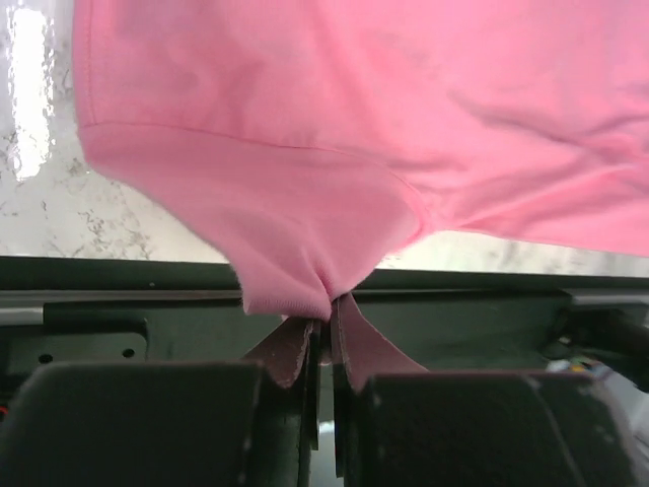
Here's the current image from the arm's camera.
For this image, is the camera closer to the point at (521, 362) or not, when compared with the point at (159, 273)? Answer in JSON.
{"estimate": false}
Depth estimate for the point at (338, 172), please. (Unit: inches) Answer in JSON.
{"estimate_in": 9}
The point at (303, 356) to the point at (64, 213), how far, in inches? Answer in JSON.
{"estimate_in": 7}
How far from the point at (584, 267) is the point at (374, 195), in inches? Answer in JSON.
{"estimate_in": 12}
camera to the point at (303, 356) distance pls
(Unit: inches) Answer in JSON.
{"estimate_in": 3}
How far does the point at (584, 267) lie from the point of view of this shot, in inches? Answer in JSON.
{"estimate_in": 17}
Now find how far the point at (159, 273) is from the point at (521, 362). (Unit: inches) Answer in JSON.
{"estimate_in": 16}
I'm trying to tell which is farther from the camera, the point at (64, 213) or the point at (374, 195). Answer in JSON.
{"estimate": "point at (374, 195)"}
